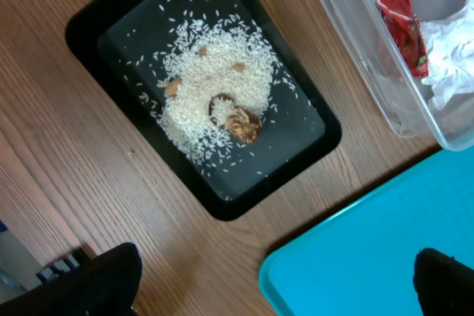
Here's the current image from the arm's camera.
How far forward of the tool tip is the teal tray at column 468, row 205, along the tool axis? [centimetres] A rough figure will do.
26 cm.
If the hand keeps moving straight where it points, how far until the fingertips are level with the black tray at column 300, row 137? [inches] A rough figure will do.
11 in.
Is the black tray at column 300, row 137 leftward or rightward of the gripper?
Right.
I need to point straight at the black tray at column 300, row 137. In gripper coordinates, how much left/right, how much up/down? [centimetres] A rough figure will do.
Right: 3 cm / down: 7 cm.
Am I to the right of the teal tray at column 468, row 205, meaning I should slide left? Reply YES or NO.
NO.
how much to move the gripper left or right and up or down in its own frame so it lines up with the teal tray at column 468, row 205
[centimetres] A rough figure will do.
Right: 27 cm / down: 17 cm.
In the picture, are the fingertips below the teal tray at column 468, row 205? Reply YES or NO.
YES.
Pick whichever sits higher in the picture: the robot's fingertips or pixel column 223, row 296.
The robot's fingertips.
